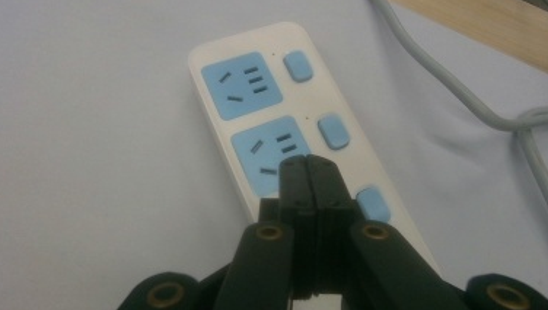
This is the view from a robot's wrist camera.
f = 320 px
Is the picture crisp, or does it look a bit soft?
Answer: It looks a bit soft and hazy, with muted colours.
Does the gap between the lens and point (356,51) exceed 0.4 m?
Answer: nope
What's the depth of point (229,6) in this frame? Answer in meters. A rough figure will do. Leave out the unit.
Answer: 0.22
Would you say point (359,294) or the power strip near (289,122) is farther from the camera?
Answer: power strip near (289,122)
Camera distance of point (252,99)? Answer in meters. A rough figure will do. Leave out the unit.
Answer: 0.16
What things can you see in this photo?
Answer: A power strip, a cable, a black gripper, a pale surface and a bit of wood-coloured surface.
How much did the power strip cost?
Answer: Can't tell from the photo.
